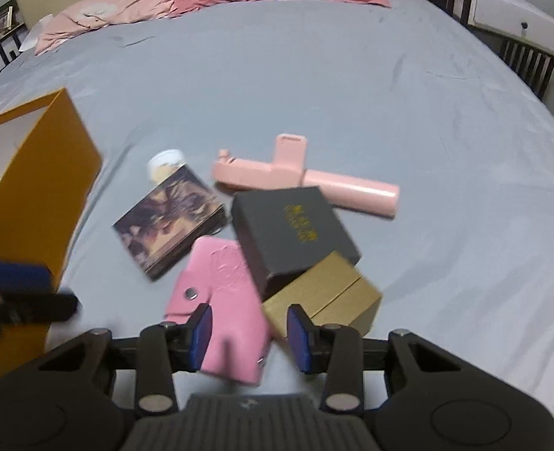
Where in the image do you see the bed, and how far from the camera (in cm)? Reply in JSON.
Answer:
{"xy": [340, 89], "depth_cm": 43.3}

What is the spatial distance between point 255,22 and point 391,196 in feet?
2.023

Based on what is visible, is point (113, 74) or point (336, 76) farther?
point (113, 74)

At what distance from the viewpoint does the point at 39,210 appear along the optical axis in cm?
24.1

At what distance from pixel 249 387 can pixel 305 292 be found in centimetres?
8.6

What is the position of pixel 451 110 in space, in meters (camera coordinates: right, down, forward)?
(0.262, -0.170, 0.401)

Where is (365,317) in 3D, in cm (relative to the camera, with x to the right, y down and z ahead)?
(5.4, 5.5, 18.3)

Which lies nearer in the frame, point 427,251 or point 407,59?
point 427,251

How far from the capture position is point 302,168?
278 mm

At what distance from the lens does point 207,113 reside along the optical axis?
41.3 centimetres

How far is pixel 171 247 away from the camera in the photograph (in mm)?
254

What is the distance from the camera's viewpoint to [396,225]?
285mm

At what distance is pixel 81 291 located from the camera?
25.8 centimetres

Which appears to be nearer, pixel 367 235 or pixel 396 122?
pixel 367 235

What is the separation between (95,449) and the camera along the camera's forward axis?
3.6 cm

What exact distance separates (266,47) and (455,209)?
457 millimetres

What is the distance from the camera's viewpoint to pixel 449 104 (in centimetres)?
41.1

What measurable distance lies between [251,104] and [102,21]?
3.087 feet
